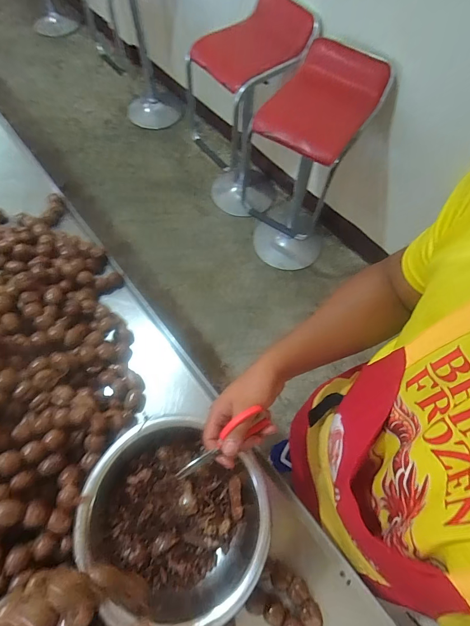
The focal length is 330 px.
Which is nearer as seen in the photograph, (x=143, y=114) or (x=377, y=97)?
(x=377, y=97)

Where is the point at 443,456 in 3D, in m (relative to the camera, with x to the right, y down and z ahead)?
(0.172, 0.119, 0.273)

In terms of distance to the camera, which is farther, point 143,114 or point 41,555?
point 143,114

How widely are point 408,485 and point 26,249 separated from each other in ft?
2.73

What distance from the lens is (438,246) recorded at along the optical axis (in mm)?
346

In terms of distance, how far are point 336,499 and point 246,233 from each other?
1632mm

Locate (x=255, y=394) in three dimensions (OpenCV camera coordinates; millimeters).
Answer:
(29, 114, 465)

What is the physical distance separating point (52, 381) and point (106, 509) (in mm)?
236

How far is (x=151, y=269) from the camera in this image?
174.0cm

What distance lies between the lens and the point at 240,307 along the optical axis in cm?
165.2

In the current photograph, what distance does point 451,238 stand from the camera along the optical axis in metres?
0.33

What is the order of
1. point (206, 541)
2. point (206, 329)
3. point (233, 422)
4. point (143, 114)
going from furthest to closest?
point (143, 114)
point (206, 329)
point (206, 541)
point (233, 422)

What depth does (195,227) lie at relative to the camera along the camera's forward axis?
1895 millimetres

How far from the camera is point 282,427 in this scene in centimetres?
139.5

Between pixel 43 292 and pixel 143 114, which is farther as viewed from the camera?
pixel 143 114

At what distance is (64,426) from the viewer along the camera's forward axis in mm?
552

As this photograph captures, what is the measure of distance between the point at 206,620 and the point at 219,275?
4.712ft

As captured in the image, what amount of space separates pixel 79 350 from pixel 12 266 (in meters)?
0.26

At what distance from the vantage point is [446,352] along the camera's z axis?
0.28 m

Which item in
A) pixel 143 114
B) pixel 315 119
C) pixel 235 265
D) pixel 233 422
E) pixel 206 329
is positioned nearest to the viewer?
pixel 233 422

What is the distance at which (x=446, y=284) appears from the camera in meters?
0.30

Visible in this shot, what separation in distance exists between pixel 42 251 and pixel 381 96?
4.132 feet

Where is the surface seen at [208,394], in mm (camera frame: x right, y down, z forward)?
(-55, 169, 683)
